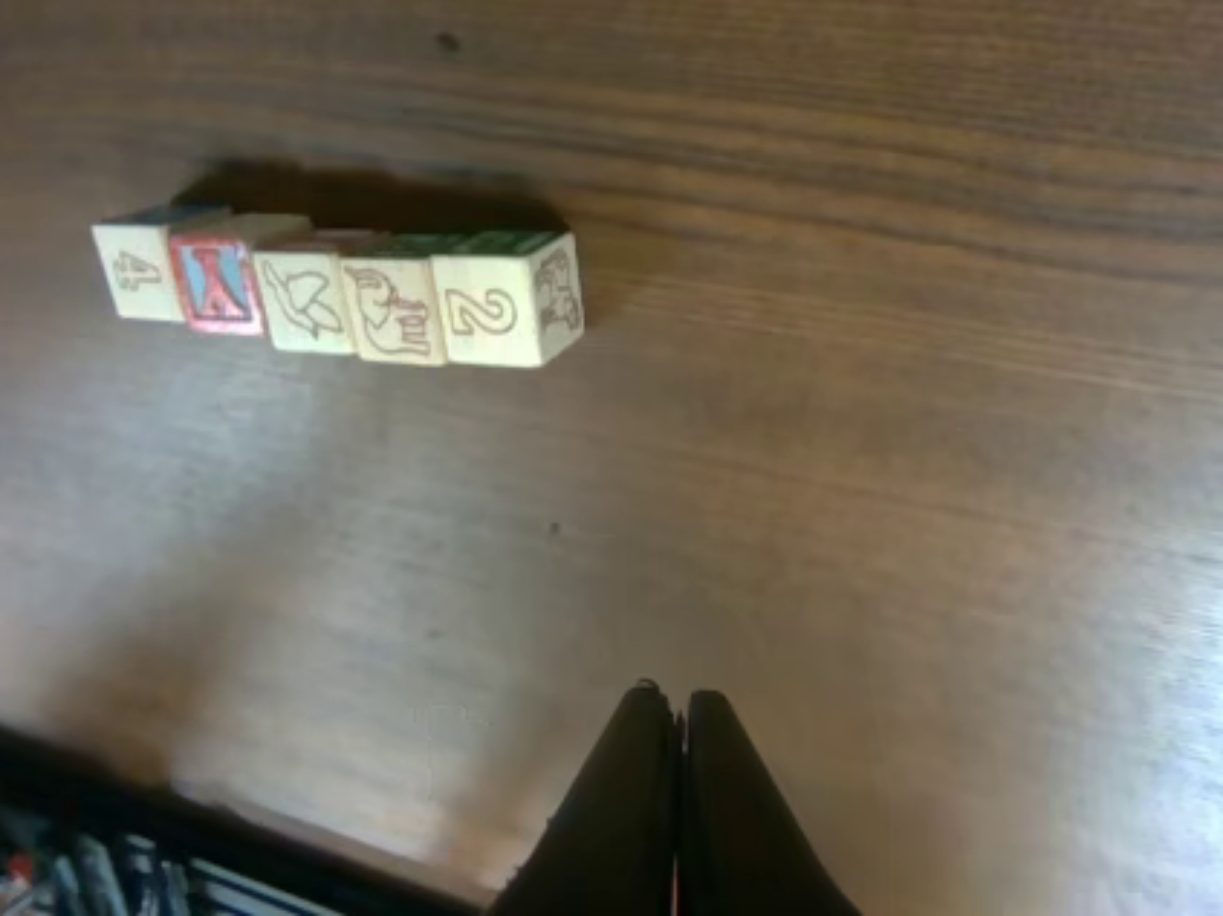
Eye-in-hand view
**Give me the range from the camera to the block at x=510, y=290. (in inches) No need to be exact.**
10 inches

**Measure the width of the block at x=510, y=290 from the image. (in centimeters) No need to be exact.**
4 centimeters

